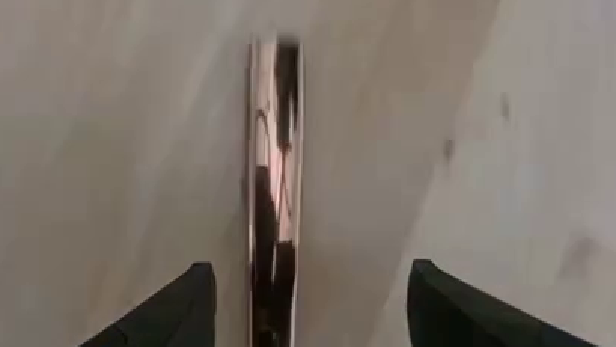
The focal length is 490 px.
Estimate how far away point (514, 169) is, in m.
0.14
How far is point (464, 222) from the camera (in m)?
0.14
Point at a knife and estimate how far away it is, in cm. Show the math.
Pixel: (273, 225)
Edge pixels: (249, 250), (296, 251)
Size in the image = √((296 − 249)² + (251 − 250)²) = 47 px
Real size ≈ 1.2 cm
Depth = focal length × real size / size in the image = 490 × 1.2 / 47 = 12.5 cm
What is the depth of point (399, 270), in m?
0.13
